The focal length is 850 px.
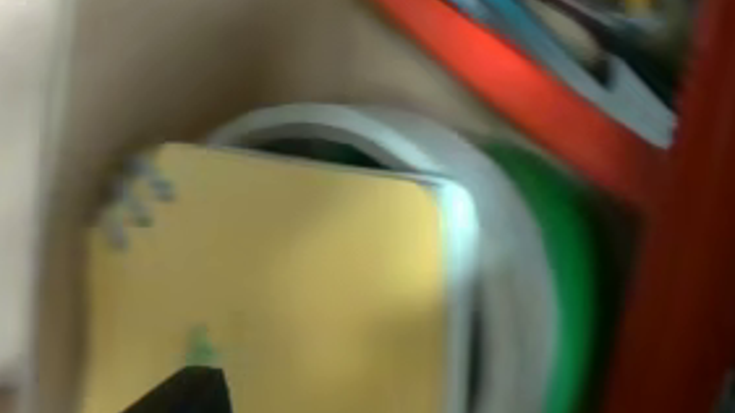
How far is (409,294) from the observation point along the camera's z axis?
0.142 metres

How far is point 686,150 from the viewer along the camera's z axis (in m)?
0.169

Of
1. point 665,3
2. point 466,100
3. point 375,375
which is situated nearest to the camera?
point 375,375

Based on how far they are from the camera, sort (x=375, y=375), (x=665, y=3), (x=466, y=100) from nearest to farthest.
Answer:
(x=375, y=375), (x=665, y=3), (x=466, y=100)

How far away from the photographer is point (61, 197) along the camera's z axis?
178 mm

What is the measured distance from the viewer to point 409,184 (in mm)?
139

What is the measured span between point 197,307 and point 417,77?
101 millimetres

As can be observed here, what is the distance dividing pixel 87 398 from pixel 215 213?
0.055 meters

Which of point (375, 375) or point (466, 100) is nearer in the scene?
point (375, 375)

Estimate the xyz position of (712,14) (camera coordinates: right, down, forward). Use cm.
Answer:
(7.0, -3.9, 16.4)

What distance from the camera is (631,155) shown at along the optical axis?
0.187 meters

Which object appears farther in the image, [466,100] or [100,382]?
[466,100]

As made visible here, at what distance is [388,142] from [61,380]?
8.6 cm

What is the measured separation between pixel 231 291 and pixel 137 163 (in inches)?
1.32

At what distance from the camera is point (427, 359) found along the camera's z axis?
0.142 meters

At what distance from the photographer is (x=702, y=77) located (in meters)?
0.165

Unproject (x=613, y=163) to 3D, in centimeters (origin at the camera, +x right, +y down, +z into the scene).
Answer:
(5.6, -1.0, 18.9)

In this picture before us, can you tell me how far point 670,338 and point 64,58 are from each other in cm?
13.5

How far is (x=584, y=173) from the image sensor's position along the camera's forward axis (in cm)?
19.4

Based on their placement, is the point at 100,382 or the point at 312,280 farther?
the point at 100,382

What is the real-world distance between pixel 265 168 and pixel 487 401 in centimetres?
5.7

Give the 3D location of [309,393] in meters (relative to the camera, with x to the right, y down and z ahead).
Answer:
(-0.009, 0.032, 0.154)

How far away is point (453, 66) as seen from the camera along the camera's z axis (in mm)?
207
